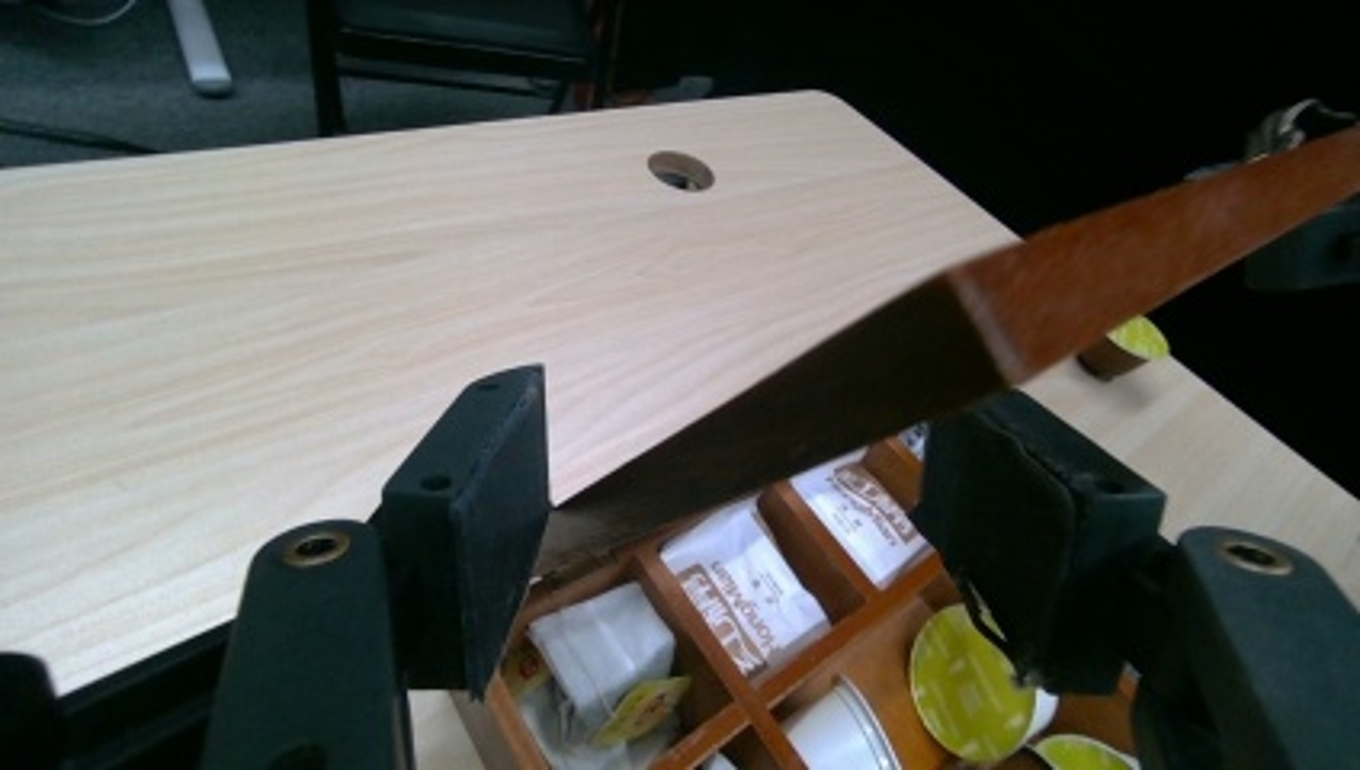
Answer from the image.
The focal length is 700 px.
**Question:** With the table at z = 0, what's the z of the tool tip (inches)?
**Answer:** 6.8 in

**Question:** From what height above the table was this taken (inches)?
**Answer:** 10.1 in

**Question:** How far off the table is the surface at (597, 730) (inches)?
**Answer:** 1.5 in

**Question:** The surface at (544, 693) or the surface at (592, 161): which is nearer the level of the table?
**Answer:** the surface at (592, 161)

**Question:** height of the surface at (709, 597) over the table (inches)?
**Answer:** 1.4 in

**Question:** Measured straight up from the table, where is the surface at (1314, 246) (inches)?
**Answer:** 7.4 in

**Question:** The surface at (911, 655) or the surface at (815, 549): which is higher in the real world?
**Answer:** the surface at (815, 549)

